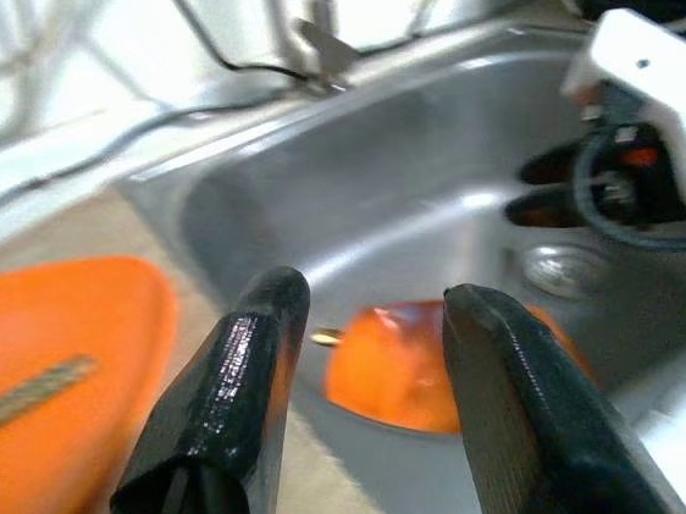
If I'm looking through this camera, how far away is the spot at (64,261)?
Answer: Approximately 326 mm
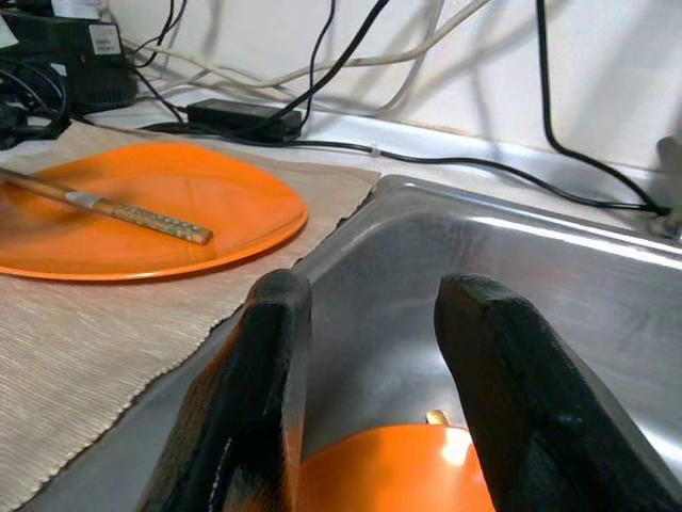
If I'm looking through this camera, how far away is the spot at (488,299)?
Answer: Approximately 79 mm
